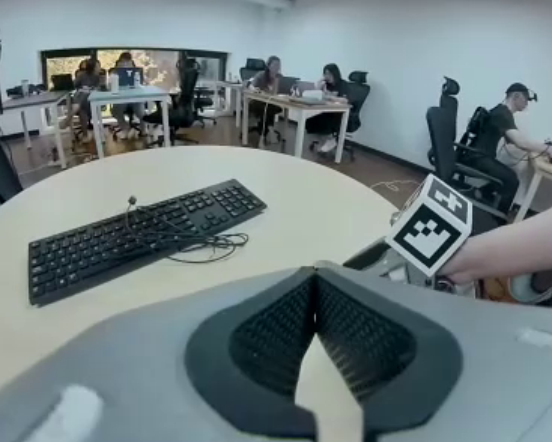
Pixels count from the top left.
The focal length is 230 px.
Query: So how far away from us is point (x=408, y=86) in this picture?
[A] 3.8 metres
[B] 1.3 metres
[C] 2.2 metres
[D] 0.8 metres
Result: [C]
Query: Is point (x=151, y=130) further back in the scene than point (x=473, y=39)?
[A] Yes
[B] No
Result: [A]
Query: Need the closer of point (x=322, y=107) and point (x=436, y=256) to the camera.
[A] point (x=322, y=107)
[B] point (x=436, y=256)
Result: [B]
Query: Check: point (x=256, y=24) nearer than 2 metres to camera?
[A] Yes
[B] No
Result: [B]
